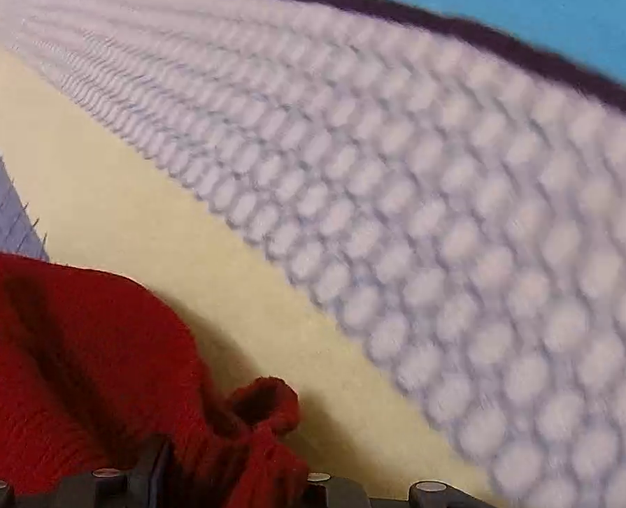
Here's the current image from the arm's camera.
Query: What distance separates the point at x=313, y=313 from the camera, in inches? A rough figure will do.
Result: I'd say 7 in.
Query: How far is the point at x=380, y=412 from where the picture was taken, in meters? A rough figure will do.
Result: About 0.15 m from the camera.
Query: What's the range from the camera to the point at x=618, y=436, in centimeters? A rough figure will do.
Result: 11 cm or so.
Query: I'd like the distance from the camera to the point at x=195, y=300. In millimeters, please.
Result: Somewhere near 213 mm.
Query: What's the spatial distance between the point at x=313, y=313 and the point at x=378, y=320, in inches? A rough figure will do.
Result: Close to 1 in.
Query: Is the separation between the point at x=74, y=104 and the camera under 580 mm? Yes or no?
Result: Yes.
